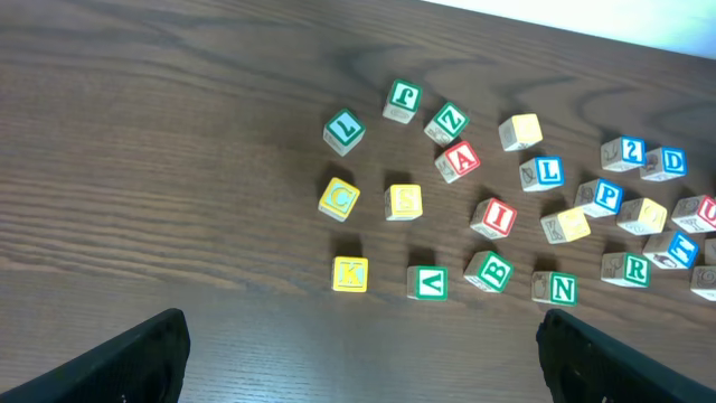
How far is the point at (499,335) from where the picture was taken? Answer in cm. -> Looks like 36.9 centimetres.
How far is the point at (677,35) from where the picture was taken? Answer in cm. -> Looks like 45.5 centimetres.
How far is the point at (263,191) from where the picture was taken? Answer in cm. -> Looks like 36.1 centimetres.
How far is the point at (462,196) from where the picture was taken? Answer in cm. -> Looks like 39.2 centimetres.
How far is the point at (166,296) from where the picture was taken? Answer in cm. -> Looks like 32.9 centimetres.
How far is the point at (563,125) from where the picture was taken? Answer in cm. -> Looks like 43.0 centimetres.
